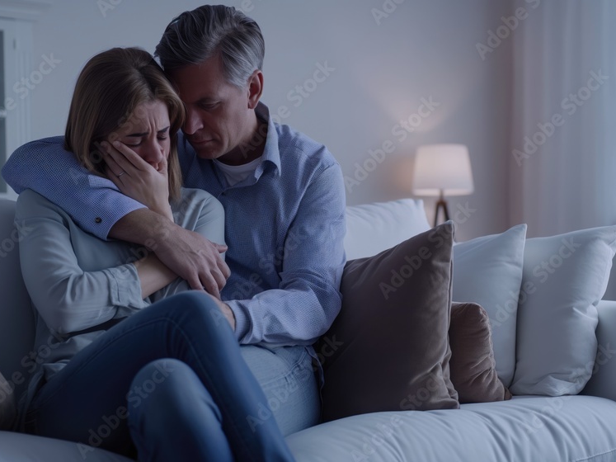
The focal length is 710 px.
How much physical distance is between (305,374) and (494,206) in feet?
10.1

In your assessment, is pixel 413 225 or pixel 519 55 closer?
pixel 413 225

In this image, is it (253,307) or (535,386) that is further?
(535,386)

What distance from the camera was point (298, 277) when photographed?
5.20 feet

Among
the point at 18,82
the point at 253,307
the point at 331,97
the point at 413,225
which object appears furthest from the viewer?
the point at 331,97

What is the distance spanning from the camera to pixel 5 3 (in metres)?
3.19

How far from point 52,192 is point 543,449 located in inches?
44.5

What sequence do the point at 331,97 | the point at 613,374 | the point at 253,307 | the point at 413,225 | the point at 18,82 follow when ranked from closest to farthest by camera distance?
the point at 253,307 < the point at 613,374 < the point at 413,225 < the point at 18,82 < the point at 331,97

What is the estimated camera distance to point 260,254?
1.64 meters

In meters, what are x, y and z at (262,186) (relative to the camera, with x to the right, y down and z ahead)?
(-0.11, -0.10, 1.67)

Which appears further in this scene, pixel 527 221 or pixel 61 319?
pixel 527 221

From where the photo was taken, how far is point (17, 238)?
158cm

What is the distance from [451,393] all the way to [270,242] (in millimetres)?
532

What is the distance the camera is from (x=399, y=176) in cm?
404

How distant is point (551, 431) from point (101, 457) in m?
0.93

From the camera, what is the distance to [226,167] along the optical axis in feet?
5.63

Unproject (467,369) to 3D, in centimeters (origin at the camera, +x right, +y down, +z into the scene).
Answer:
(37, 32, 164)

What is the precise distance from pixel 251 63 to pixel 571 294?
3.20 ft

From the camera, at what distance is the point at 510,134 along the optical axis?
4325 mm

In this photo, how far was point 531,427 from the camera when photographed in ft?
4.95

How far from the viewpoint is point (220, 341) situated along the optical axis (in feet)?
3.75

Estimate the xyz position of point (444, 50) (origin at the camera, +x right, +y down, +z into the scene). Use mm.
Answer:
(800, -1059, 4173)

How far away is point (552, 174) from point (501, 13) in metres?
1.11
